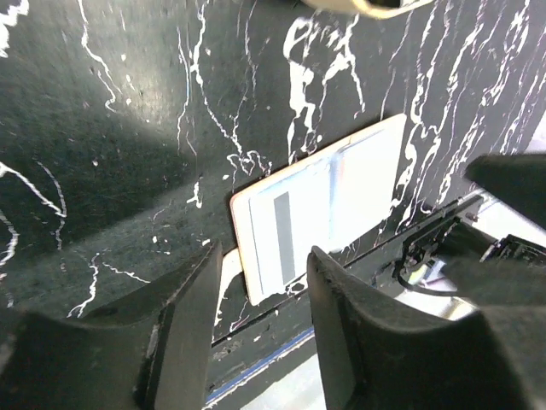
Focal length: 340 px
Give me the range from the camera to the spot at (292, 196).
Maybe 0.216 m.
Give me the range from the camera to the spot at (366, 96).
Maybe 0.230 m.
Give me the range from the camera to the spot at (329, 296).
Maybe 0.094 m.
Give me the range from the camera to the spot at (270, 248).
Maybe 0.229 m.
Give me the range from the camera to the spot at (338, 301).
Maybe 0.086 m.
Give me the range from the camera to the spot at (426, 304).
Maybe 0.599 m.
